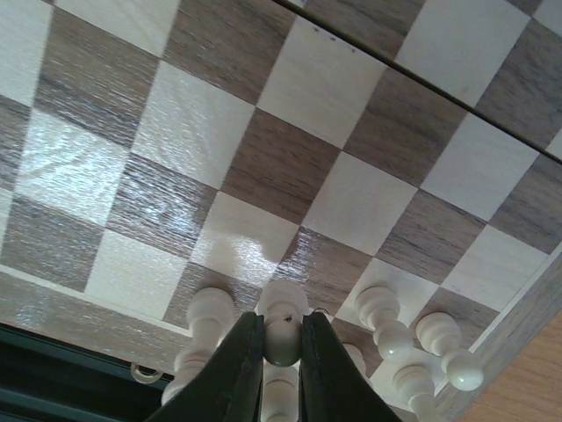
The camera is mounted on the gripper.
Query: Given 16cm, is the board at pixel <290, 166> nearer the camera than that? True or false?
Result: true
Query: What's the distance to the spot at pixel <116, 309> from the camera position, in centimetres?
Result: About 13.2cm.
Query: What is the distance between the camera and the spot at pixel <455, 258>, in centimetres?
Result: Maybe 12.8cm.
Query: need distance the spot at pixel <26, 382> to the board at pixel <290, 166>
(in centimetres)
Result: The distance is about 19.1cm.
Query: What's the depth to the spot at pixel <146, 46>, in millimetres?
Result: 98mm from the camera.
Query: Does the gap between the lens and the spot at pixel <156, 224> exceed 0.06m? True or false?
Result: true
